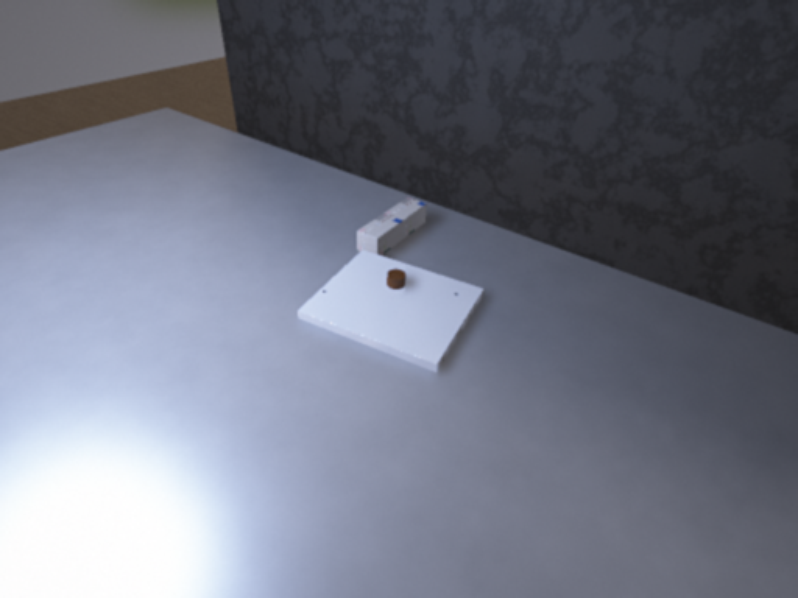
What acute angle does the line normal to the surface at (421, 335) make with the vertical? 0 degrees
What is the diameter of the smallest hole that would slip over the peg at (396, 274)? 0.03m
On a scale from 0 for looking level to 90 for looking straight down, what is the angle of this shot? 38 degrees
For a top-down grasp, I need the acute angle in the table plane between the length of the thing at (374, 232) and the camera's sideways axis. 56 degrees
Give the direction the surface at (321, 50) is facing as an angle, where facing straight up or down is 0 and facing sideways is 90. 90 degrees
